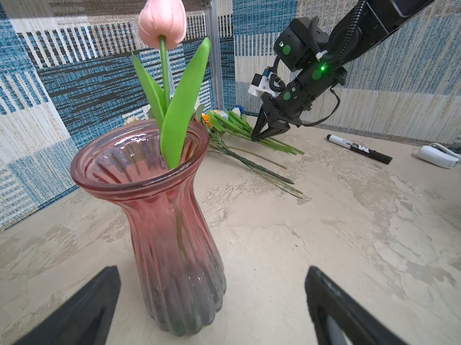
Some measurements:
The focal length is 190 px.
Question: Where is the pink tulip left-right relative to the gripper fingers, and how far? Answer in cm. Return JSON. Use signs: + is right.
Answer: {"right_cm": -3.6}

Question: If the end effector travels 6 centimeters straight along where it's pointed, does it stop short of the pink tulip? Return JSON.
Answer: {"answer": true}

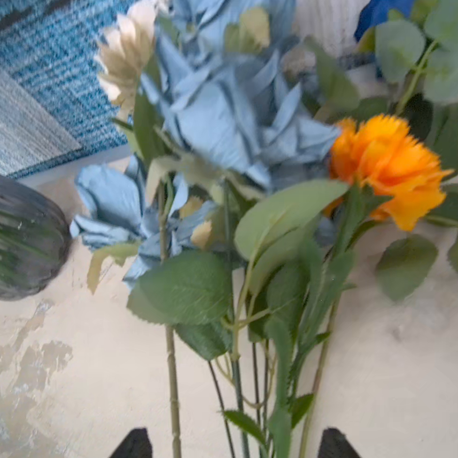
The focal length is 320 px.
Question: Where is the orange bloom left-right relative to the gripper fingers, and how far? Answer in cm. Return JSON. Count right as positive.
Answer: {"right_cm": 6.9}

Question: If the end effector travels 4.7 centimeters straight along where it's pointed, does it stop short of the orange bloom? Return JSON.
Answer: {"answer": true}

